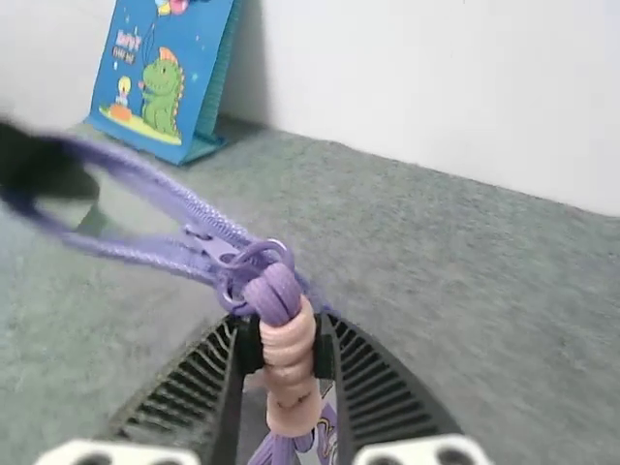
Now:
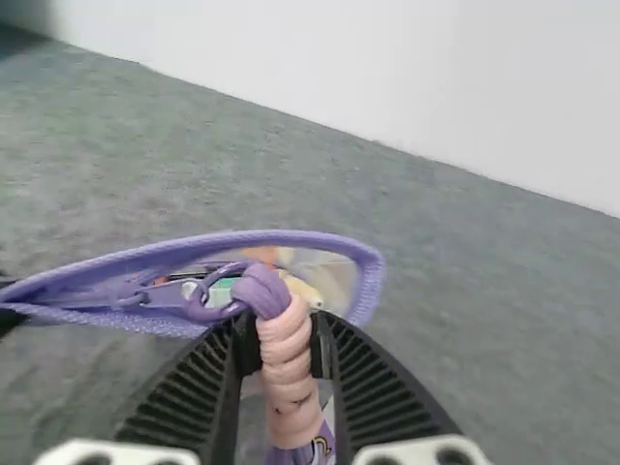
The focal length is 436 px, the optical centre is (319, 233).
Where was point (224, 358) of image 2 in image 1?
on the gripper
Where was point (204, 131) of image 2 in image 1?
[402, 209]
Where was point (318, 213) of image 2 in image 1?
[541, 312]
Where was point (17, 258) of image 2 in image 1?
hidden
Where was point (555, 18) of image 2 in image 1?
out of view
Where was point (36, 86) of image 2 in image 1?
[253, 171]
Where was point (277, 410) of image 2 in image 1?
moved
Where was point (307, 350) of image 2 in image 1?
moved
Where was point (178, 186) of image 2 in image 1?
[375, 272]
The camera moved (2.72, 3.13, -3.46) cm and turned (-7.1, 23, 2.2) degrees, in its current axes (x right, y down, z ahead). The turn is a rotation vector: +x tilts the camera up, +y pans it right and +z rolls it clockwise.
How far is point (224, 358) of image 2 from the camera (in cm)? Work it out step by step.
In image 1: it moves with the camera, so can't triangulate
Estimated depth ~ 10.3 cm
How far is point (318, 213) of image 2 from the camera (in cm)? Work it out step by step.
In image 1: (541, 312)
Lens distortion: small
Corrected for the turn = (541, 312) rotated by (7.1, -23, -2.2) degrees = (349, 247)
Shift in y = 247 - 213 = 34 px
Pixels from centre = 247 - 233 = 14 px
Depth = (focal length * move down - pixels from centre * move ahead) / shift = (436 * 3.13 - 14 * (-3.46)) / 34 = (1364.68 - (-48.44)) / 34 = 1413.12 / 34 = 41.6 cm
